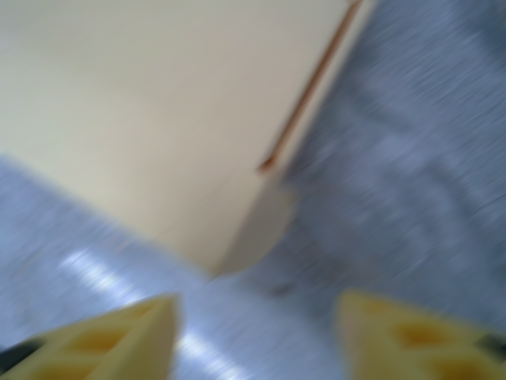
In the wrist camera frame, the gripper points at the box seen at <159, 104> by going up.
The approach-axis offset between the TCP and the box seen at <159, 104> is 4.2 centimeters.
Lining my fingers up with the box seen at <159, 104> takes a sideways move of 3.4 centimeters left.
